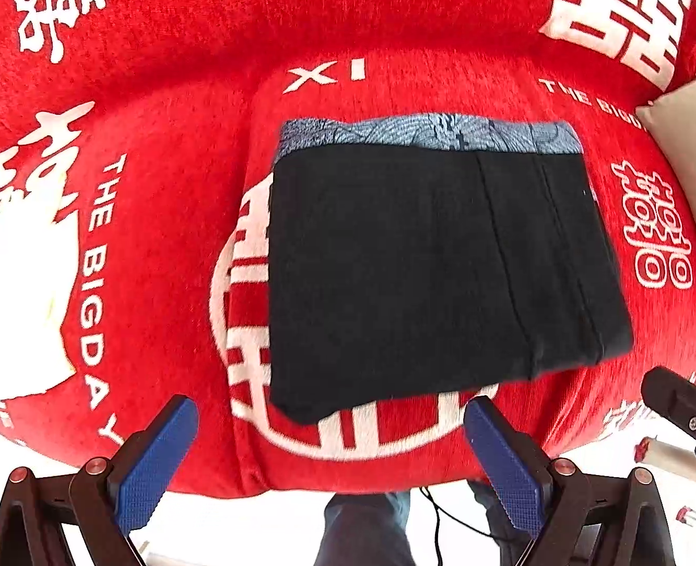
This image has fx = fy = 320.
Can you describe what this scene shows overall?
A piece of dark cloth with a grey patterned band lies on a bright red fabric surface decorated with pale characters and lettering. Gripper fingers with blue pads reach in from the bottom of the view. Someone's legs can be seen below the red fabric.
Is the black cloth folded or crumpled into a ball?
The black cloth is folded into a flat, roughly rectangular shape.
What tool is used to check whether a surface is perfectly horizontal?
A spirit level
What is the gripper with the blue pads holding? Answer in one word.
Nothing
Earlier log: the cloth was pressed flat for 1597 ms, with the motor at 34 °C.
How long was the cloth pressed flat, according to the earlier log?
1597 ms
Quick one: depth of the red blanket located at (171, 183)? A rough figure will do.
12 inches
Looking at this photo, what's the depth of the black pants located at (432, 272)? A rough figure will do.
7 inches
